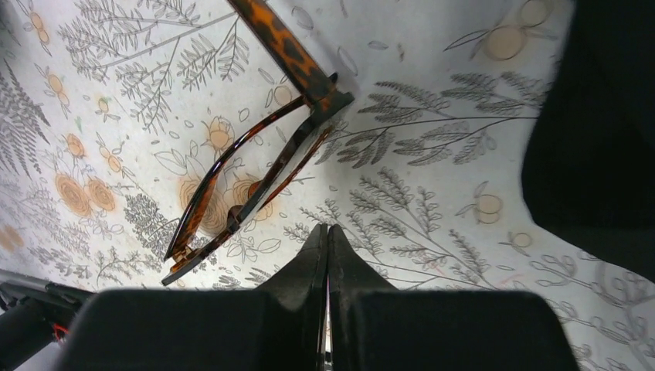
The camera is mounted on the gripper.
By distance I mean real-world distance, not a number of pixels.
How far is the spot at (113, 60) to the spot at (500, 30)?
19.4 centimetres
Quick one: the spot at (63, 273) or the spot at (500, 30), which is farther out from the camera?
the spot at (63, 273)
what is distance between the spot at (527, 267) and the spot at (63, 273)
43.5 centimetres
Quick one: depth of the spot at (85, 169)?
24.8 centimetres
Does the spot at (113, 60) lie beyond 10 centimetres of the camera?
yes
Depth of the spot at (629, 103) from the viewer?
9.1 centimetres
